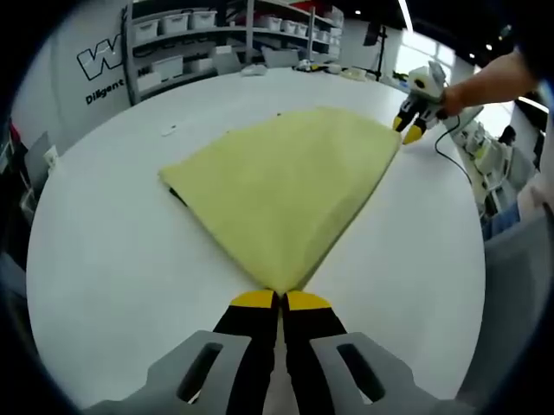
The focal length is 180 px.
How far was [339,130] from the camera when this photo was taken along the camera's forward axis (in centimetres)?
28.4

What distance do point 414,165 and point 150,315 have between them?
0.409 m

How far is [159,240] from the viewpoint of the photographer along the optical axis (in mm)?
144

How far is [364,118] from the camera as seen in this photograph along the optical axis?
0.327 m

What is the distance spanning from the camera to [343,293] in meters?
0.125

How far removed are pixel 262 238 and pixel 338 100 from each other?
0.516 meters

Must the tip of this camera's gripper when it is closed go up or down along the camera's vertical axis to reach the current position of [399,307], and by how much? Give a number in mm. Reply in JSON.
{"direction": "down", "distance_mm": 34}

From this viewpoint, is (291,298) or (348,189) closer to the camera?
(291,298)

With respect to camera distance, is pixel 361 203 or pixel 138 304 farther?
pixel 361 203

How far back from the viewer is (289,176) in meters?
0.195

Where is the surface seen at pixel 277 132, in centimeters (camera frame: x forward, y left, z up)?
(26.8, 0.5, 11.4)

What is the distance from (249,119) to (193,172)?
0.608ft

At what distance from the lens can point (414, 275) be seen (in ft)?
0.430

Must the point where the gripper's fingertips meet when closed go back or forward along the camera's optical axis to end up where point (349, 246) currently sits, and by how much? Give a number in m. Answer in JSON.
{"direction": "forward", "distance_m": 0.028}

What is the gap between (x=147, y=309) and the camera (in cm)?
10.1

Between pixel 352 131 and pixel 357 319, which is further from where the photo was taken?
pixel 352 131

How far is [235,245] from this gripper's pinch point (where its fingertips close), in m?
0.042

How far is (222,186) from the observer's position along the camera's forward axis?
179mm

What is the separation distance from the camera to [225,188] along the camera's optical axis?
176mm

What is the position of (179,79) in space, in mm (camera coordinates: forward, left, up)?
(1385, 1079, 1366)

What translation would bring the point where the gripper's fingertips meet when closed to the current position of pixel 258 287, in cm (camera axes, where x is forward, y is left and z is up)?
(0.1, 1.4, -0.9)

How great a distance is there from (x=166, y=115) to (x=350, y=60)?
5515mm

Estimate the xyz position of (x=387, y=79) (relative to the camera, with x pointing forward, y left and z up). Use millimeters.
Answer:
(2201, -1843, 2193)

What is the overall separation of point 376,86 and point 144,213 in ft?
5.009

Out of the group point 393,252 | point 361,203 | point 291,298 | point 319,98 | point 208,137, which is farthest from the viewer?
point 319,98

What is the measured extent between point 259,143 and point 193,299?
0.209 metres

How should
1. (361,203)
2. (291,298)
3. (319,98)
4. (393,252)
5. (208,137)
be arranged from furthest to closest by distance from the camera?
(319,98) → (208,137) → (361,203) → (393,252) → (291,298)
